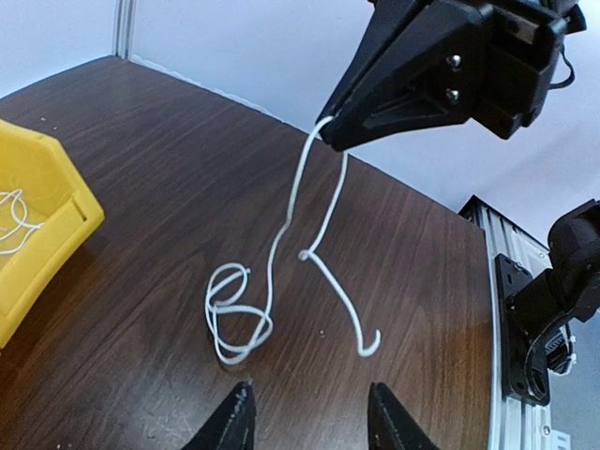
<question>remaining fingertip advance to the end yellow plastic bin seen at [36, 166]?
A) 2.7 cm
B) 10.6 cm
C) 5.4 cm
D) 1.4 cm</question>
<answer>B</answer>
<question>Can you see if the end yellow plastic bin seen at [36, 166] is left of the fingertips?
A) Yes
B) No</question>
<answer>A</answer>
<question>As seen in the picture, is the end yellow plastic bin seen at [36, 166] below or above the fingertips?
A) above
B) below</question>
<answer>A</answer>
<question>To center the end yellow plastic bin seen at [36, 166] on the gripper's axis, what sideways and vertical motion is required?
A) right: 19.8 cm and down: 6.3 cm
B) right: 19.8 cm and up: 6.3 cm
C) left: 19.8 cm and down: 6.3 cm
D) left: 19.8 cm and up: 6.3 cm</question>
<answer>D</answer>
